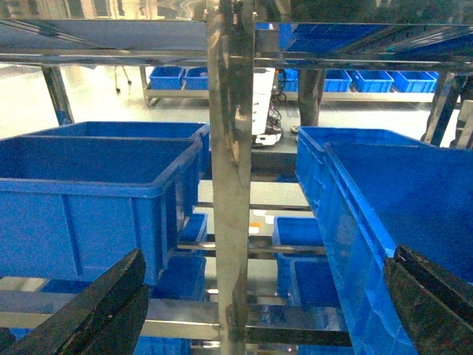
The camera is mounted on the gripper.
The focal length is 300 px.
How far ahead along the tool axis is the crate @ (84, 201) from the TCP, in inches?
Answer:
10.9 inches
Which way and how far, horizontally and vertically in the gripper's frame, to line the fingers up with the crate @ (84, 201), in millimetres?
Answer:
left by 230 millimetres, down by 162 millimetres
